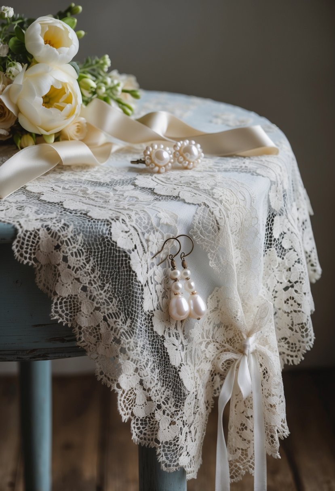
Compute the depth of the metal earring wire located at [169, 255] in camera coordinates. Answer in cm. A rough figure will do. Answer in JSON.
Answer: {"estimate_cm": 42}
